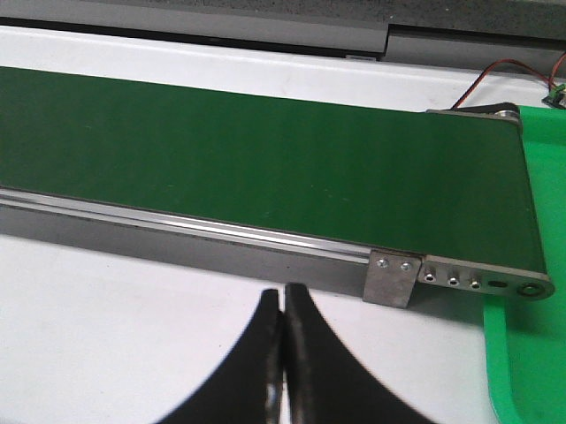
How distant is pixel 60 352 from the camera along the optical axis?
1.083 feet

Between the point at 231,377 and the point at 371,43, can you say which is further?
the point at 371,43

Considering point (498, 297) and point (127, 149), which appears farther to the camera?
point (127, 149)

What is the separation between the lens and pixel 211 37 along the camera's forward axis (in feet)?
1.772

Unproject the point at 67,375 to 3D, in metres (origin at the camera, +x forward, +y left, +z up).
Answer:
(0.318, 0.159, -0.126)

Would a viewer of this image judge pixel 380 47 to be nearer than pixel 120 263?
No

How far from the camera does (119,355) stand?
0.325m

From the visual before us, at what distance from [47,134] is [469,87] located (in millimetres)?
418

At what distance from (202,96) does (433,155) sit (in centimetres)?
20.5

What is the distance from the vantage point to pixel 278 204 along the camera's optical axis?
314mm

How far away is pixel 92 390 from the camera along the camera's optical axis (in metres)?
0.310

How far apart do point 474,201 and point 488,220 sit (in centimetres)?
1.7

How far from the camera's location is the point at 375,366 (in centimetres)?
30.6

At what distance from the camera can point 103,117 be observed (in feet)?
1.244

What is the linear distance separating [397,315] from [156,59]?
0.416m

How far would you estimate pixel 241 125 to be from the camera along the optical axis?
364 mm

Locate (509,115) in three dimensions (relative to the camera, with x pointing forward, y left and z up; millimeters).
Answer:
(353, -181, 71)
